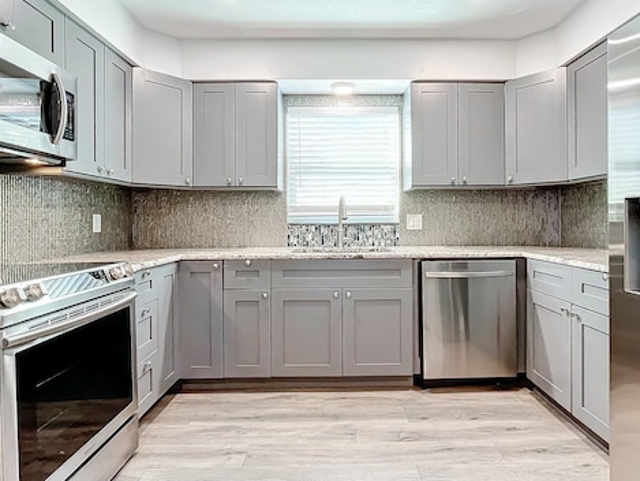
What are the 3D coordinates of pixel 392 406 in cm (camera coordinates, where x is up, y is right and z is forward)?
(-100, 44, 287)

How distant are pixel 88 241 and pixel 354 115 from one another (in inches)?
86.2

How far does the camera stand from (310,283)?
3.18 meters

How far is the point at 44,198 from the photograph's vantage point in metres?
2.73

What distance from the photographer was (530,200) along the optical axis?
12.3 ft

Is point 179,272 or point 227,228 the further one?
point 227,228

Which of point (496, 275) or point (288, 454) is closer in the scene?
point (288, 454)

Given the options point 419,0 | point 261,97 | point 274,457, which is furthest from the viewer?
point 261,97

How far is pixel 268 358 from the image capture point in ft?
10.4

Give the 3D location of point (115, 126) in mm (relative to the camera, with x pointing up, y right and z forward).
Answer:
(717, -1281, 3047)

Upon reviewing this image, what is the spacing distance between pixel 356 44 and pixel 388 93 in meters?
0.50

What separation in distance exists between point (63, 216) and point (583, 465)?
3064 mm

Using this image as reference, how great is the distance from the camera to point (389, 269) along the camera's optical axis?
317 cm

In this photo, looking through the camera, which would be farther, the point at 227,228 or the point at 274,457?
the point at 227,228

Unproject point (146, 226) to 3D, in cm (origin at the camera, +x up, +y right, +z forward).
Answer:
(11, -136, 380)

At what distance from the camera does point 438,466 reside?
2.12 m

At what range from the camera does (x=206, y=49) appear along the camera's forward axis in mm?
3557

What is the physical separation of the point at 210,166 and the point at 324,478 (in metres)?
2.30

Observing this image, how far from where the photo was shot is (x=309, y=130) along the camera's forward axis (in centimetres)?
392

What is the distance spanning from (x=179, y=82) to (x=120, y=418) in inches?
91.7

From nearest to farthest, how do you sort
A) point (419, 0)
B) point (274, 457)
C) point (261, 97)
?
point (274, 457) → point (419, 0) → point (261, 97)

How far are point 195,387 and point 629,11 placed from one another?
11.2 feet

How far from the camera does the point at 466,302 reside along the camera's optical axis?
311 centimetres
